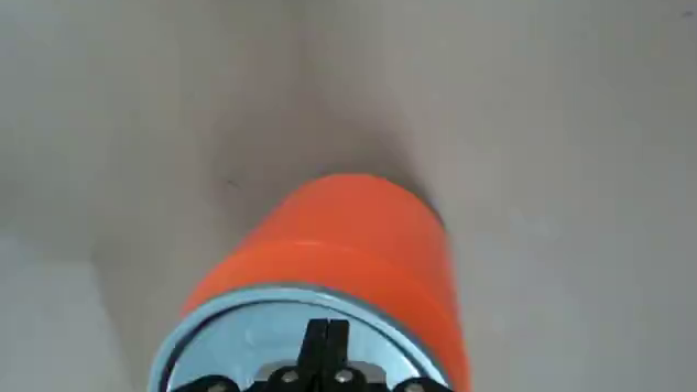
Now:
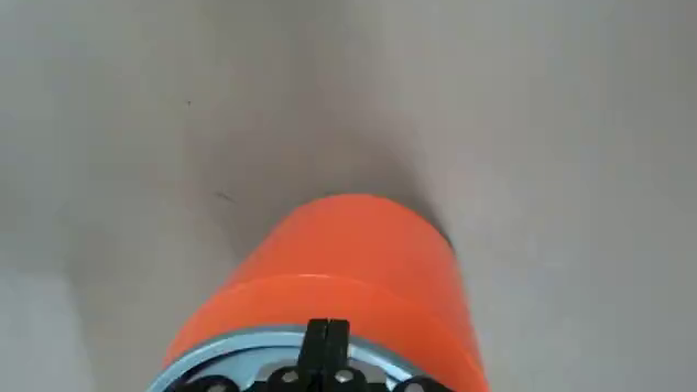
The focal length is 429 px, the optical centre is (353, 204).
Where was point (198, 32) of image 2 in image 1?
[201, 33]
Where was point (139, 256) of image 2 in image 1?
[157, 243]
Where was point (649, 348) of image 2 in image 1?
[637, 314]
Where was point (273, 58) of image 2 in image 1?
[271, 55]
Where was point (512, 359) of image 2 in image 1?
[507, 329]
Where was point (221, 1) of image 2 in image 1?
[221, 4]
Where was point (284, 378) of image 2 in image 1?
on the gripper
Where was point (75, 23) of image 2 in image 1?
[90, 31]
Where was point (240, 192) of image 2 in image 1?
[246, 180]
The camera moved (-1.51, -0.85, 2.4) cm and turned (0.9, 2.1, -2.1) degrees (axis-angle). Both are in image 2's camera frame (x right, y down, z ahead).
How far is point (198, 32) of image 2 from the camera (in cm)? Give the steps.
Match in image 1: (201, 33)
Lens distortion: small
With the camera's turn undone = (201, 33) rotated by (-0.9, -2.1, 2.1) degrees = (190, 33)
Parallax in x = 190 - 198 = -8 px, too small to triangulate
Depth by eye ≈ 31.8 cm
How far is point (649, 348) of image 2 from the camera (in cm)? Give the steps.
Match in image 1: (637, 314)
Lens distortion: small
With the camera's turn undone = (637, 314) rotated by (-0.9, -2.1, 2.1) degrees = (612, 328)
Parallax in x = 612 - 649 = -37 px
Pixels from centre = 612 - 353 = 259 px
Depth = (focal length × move right - pixels from centre × move ahead) / parallax = (429 × (-1.51) - 259 × 2.4) / (-37) = (-647.79 - 621.6) / (-37) = -1269.39 / (-37) = 34.3 cm
